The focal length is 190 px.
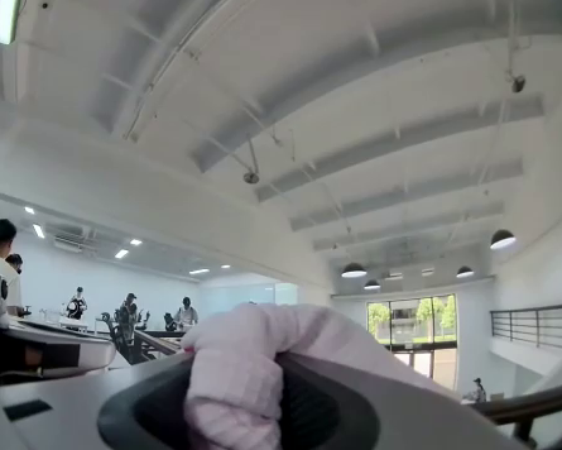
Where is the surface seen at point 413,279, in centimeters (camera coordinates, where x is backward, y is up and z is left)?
(-540.6, -154.7, -420.2)

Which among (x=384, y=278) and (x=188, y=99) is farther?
(x=384, y=278)

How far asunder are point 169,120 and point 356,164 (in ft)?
9.130

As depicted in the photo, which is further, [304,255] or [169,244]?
[304,255]

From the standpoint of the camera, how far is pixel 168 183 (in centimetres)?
242.4

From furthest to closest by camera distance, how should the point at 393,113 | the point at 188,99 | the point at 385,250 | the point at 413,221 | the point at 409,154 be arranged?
1. the point at 385,250
2. the point at 413,221
3. the point at 409,154
4. the point at 393,113
5. the point at 188,99

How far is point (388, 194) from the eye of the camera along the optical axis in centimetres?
400.0

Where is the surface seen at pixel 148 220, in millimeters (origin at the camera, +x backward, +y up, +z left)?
(-2031, 104, 1633)

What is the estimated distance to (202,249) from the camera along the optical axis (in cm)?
262.7

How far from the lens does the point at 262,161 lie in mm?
3149

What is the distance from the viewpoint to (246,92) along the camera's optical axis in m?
2.020

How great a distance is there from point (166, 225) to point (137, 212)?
0.414 metres

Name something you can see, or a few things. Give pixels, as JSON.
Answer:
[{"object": "pink garment", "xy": [240, 360]}]

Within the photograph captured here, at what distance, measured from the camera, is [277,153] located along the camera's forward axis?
3035 mm

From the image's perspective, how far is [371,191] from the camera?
3.993 metres

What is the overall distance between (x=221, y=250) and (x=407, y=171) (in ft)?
11.949

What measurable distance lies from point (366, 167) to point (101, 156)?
13.144ft

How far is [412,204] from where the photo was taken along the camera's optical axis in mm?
4033
